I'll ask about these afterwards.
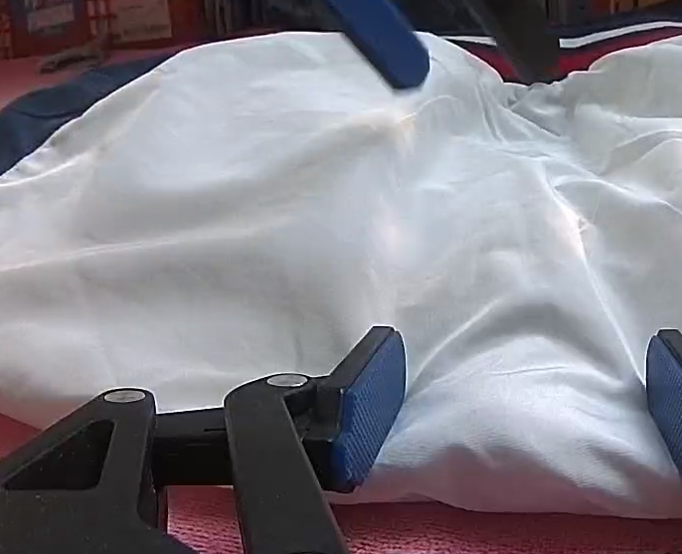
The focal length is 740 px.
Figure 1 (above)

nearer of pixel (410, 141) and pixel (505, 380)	Pixel (505, 380).
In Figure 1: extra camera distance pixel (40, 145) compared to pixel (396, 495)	117 mm.
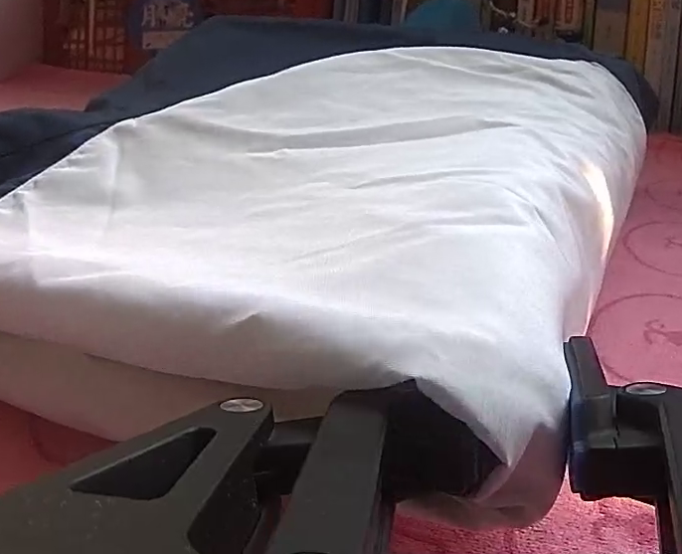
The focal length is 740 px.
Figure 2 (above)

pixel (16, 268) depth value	141 mm.
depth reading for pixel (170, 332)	125 mm.
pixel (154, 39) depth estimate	701 mm.
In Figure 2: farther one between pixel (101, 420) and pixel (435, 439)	Pixel (101, 420).
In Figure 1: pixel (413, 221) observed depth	208 mm.
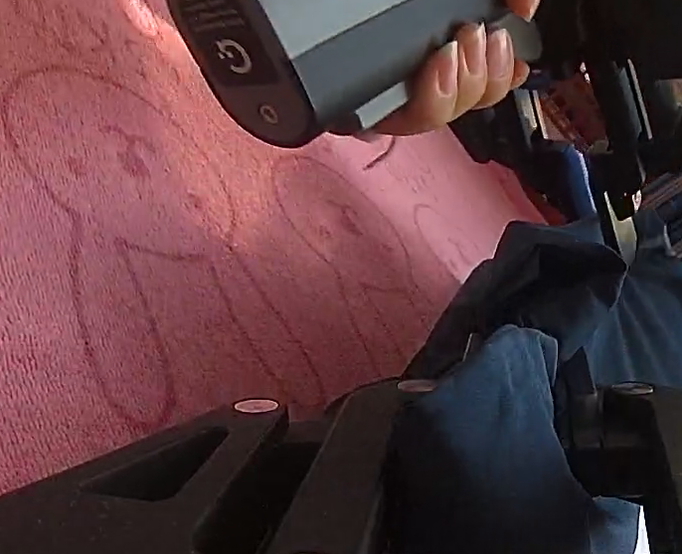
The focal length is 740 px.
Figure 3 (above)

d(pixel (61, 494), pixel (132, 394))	70 mm.
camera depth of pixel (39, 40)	183 mm.
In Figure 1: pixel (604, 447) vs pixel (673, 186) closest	Pixel (604, 447).
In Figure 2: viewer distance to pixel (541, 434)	105 mm.
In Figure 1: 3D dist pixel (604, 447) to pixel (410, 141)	135 mm.
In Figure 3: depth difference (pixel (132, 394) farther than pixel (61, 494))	69 mm.
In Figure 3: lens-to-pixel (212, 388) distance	164 mm.
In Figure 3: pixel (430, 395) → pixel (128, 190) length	109 mm.
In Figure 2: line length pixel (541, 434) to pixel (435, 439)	17 mm.
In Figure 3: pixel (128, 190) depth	181 mm.
